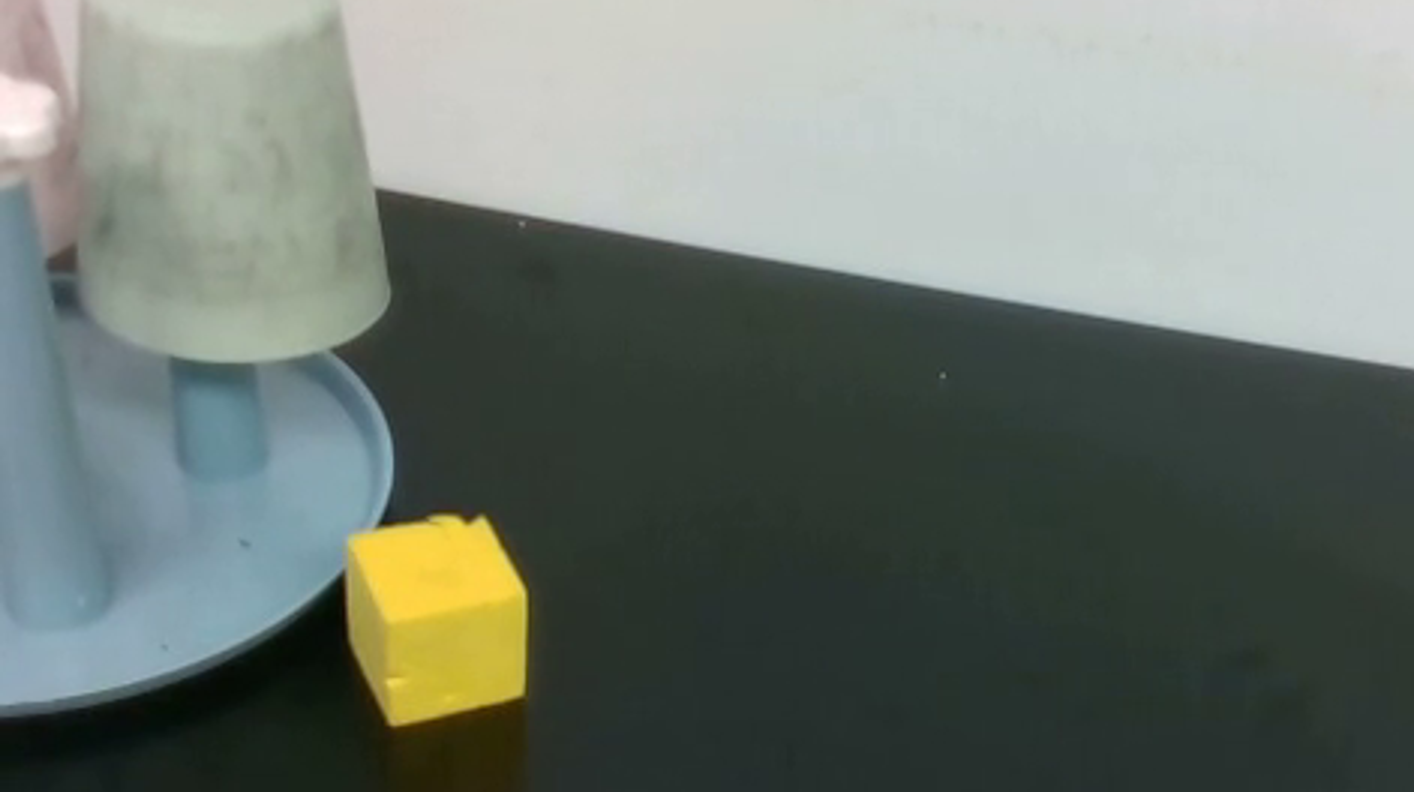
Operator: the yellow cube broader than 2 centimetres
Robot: yes
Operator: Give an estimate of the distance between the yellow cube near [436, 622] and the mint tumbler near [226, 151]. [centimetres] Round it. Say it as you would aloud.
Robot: ten centimetres
